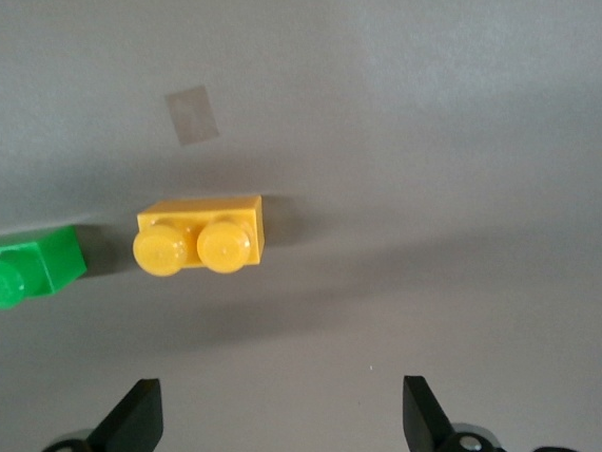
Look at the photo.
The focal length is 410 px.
Prompt: A cursor meant for the green brick at x=17, y=267 was placed on the small yellow two-stud plastic block at x=216, y=236 by mistake. Which direction, as seen in this photo, corrects it: right or left?
Response: left

Prompt: Tracing a straight line with your finger from the green brick at x=17, y=267 toward the small yellow two-stud plastic block at x=216, y=236, do you move left or right?
Response: right

